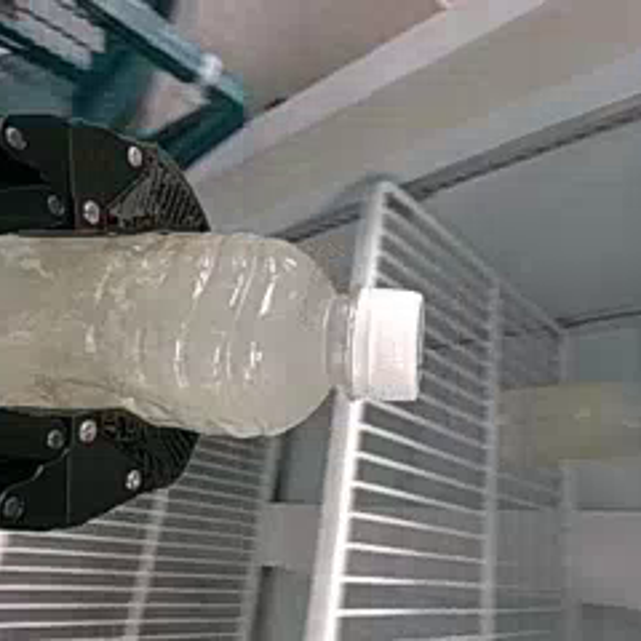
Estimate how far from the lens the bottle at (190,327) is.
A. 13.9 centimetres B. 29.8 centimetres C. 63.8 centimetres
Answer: A. 13.9 centimetres
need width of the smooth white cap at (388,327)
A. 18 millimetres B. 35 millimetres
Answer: A. 18 millimetres
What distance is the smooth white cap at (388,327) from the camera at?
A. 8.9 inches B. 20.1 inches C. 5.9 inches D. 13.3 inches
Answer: C. 5.9 inches
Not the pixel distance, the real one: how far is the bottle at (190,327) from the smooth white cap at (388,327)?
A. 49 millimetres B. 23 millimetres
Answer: A. 49 millimetres
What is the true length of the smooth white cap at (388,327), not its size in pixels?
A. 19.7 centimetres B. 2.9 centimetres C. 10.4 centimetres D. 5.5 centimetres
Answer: B. 2.9 centimetres
